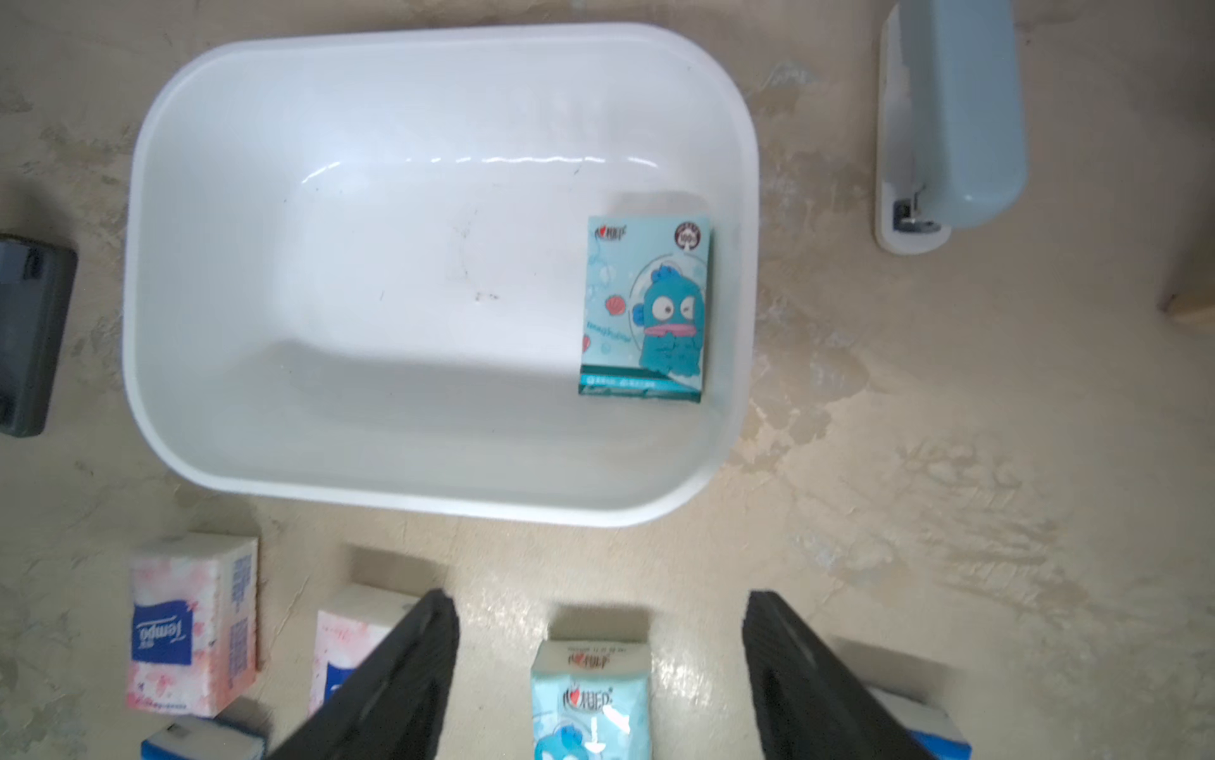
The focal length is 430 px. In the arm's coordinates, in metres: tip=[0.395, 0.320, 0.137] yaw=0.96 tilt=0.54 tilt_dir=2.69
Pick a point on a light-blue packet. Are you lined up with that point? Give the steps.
Light-blue packet: pixel (588, 676)
Where the gripper would land: (626, 501)
Error right in the image ≈ -0.015 m
Error up in the image ≈ -0.067 m
Image right, in the arm's axes = (cos(yaw), sin(yaw)) = (cos(0.96), sin(0.96)) = (0.574, 0.819)
Image up, in the arm's axes = (-sin(yaw), cos(yaw)) = (-0.819, 0.574)
Move = error right * image right + error up * image up = -0.015 * (0.574, 0.819) + (-0.067) * (-0.819, 0.574) = (0.046, -0.051) m
Target = tip + move = (0.395, 0.320) + (0.046, -0.051) = (0.441, 0.269) m
Distance to move = sqrt(0.046^2 + (-0.051)^2) = 0.069 m
Lined up (within 0.02 m)? 0.069 >= 0.02, so no
